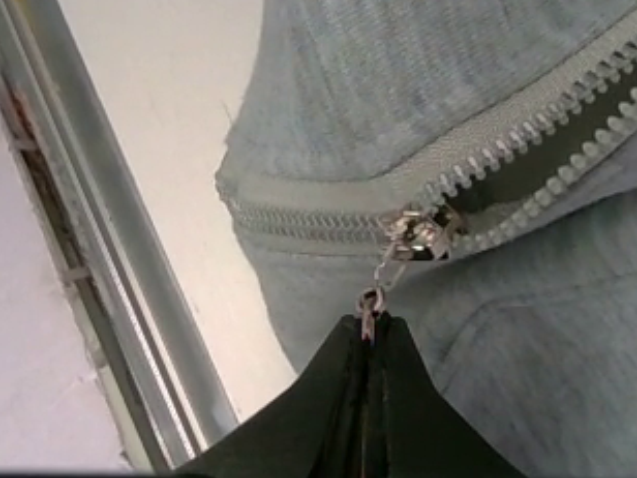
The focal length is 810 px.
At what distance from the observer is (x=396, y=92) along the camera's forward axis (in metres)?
0.178

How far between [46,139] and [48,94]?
16mm

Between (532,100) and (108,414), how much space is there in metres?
0.192

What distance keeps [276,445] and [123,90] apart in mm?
207

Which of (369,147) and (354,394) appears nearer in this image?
(354,394)

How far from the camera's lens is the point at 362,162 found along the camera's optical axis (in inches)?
7.02

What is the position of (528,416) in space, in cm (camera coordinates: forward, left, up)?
(19.4, -5.1, -4.3)

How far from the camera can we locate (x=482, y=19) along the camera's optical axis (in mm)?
174

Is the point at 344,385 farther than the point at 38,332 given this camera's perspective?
No

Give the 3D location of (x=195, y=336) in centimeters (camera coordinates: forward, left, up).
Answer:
(27.4, 3.9, -3.2)

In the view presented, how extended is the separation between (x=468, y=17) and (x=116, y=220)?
0.508ft

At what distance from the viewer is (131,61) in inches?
10.76

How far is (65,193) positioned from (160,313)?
2.20 inches

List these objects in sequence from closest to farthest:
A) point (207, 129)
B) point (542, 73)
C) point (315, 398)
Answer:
point (315, 398) → point (542, 73) → point (207, 129)

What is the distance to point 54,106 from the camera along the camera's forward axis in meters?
0.295

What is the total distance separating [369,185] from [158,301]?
12.6 cm

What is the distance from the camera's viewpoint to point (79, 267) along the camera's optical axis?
29.9 cm

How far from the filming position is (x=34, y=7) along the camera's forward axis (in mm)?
294

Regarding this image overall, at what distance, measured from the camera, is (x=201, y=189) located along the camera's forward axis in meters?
0.266

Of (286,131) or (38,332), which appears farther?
(38,332)

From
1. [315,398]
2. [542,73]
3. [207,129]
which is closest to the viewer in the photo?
[315,398]

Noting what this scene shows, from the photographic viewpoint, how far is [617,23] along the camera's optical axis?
0.165 meters

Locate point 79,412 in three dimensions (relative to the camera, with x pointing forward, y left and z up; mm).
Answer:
(298, 82, -61)
